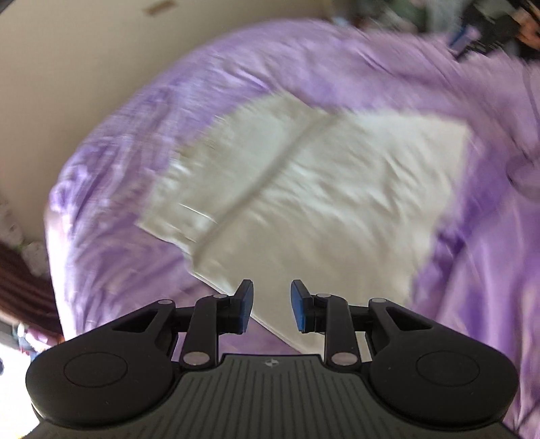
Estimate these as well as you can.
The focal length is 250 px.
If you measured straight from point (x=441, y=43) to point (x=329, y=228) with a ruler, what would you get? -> They're about 0.905m apart.
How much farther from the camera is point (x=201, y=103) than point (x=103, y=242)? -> About 0.276m further away.
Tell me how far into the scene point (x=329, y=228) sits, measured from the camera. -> Close to 0.397m.
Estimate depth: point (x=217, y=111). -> Depth: 0.694m.
